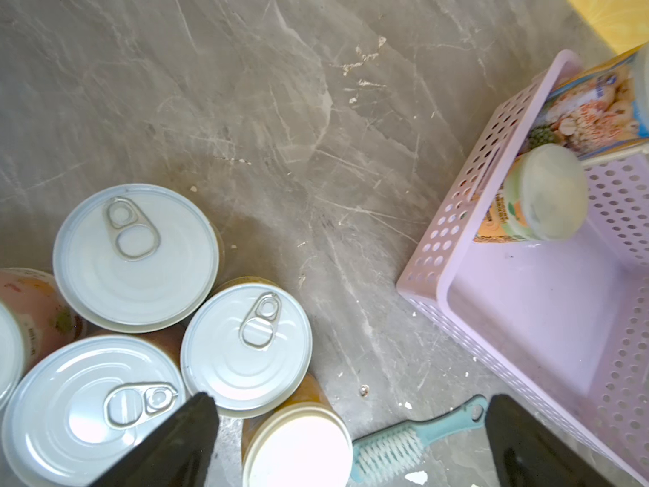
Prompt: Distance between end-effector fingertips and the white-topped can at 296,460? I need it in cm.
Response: It's 10.0 centimeters.

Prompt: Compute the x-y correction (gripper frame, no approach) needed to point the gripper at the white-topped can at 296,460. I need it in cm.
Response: The gripper should go 2.9 centimeters left and 8.9 centimeters down.

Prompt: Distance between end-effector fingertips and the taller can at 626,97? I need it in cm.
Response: It's 26.7 centimeters.

